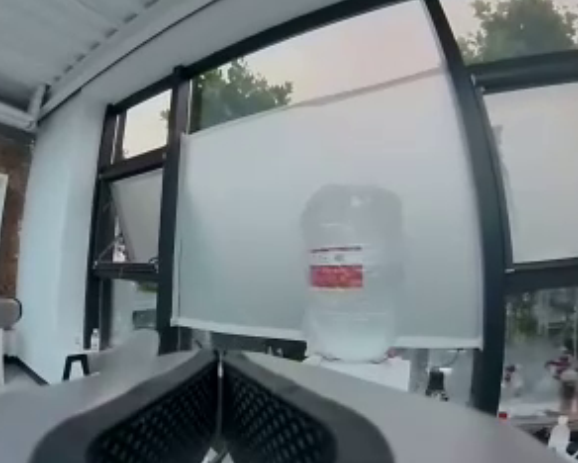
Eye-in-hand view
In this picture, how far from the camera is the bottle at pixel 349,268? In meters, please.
0.730 m
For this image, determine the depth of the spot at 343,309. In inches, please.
28.9 in
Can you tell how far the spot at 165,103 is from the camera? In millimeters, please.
2091 mm
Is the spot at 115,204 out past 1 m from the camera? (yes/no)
yes
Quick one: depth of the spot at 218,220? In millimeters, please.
1705 mm
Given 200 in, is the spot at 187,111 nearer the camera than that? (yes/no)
yes
